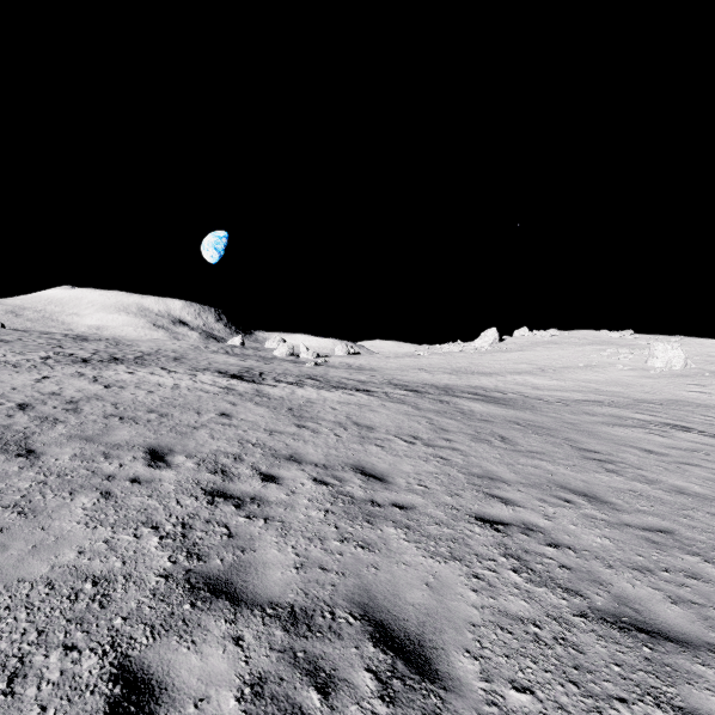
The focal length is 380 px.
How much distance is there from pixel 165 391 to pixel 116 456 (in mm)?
7713

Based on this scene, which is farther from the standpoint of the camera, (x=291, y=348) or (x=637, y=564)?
(x=291, y=348)

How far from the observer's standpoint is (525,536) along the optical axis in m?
5.42

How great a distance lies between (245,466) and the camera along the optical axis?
702cm

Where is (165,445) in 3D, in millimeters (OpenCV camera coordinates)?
(-3915, 1808, 7784)

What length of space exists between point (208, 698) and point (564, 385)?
31.4m

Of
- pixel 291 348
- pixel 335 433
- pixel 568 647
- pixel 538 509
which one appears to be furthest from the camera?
pixel 291 348

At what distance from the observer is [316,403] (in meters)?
14.7

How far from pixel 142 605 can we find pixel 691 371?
41.8 m

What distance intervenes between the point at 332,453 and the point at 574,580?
5045 millimetres

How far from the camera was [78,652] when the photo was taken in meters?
2.77

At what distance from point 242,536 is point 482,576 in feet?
9.30

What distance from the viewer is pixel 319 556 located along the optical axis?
4.36 m

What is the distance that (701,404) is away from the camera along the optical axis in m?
22.0

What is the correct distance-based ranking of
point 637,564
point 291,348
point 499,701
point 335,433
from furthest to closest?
1. point 291,348
2. point 335,433
3. point 637,564
4. point 499,701

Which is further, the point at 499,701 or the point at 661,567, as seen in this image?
the point at 661,567

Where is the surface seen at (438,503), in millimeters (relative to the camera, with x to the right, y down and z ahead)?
(1316, 2406, 6249)

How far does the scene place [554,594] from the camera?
411cm

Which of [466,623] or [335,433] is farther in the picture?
[335,433]

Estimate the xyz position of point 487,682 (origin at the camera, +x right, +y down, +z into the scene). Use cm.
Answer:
(99, 248, 291)

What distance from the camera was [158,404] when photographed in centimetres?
1161

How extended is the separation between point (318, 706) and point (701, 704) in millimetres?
2915

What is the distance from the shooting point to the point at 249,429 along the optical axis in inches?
383
